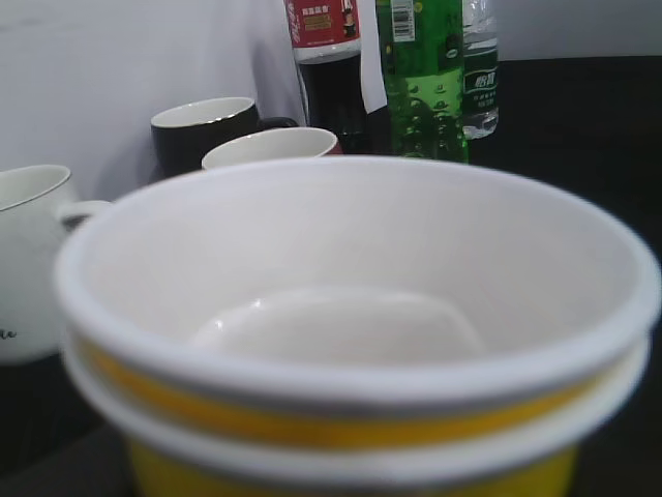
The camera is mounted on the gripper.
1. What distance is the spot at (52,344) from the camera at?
27.9cm.
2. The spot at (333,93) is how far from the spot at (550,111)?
23.2cm.
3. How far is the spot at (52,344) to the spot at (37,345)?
0.7cm.
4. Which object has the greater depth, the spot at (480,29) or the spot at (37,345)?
The spot at (480,29).
